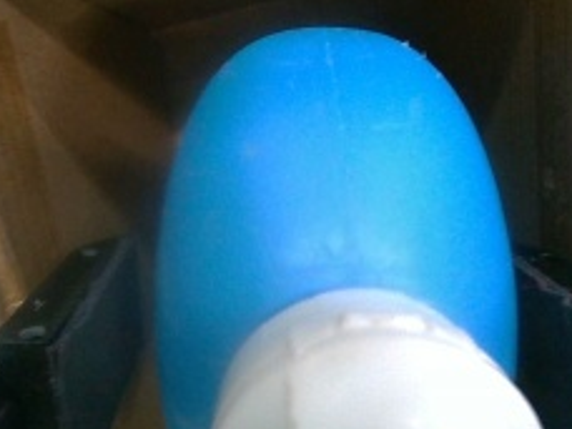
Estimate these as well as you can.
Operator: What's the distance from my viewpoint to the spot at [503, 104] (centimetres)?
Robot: 11.8 cm
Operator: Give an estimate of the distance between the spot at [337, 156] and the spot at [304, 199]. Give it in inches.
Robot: 0.3 in
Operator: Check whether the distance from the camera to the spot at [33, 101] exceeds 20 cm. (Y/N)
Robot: N
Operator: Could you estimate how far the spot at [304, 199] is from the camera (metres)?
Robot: 0.071 m
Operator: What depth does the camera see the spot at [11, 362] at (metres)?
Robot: 0.063 m
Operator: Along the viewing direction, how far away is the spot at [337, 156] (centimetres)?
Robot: 7.4 cm
